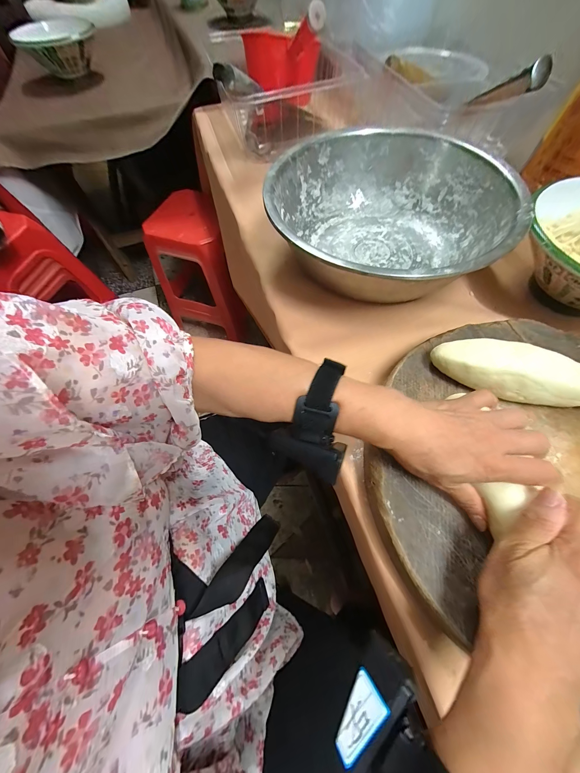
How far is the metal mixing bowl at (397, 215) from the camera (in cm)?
39.6
